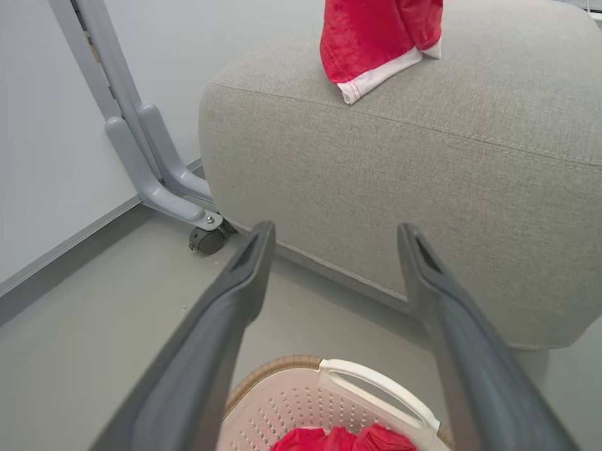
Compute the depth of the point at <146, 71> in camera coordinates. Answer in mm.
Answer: 626
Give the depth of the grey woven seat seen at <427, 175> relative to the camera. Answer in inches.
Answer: 11.4
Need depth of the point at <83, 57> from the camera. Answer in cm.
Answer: 53.4
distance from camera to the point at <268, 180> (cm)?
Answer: 41.6
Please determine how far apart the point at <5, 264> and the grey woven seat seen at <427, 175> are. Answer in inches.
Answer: 26.4
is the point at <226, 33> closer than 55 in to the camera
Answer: yes
